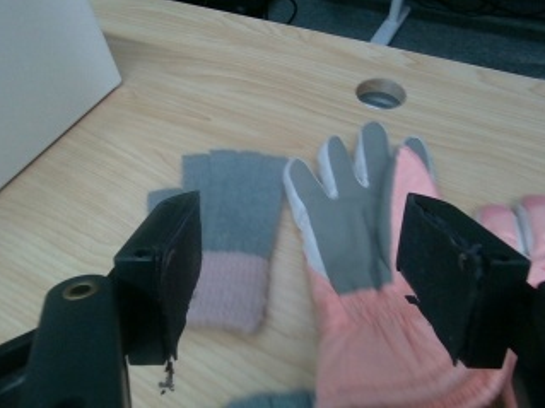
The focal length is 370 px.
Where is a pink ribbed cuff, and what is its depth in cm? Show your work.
Location: (228, 303)
Edge pixels: (224, 327), (234, 253)
Apparent size = √((234 - 224)² + (327 - 253)²) = 75 px
True size ≈ 5.0 cm
Depth = focal length · true size / apparent size = 370 · 5.0 / 75 = 24.7 cm
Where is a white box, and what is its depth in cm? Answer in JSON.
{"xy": [9, 69], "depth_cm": 29.5}
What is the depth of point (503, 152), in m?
0.321
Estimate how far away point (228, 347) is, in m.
0.238
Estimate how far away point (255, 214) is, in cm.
28.3
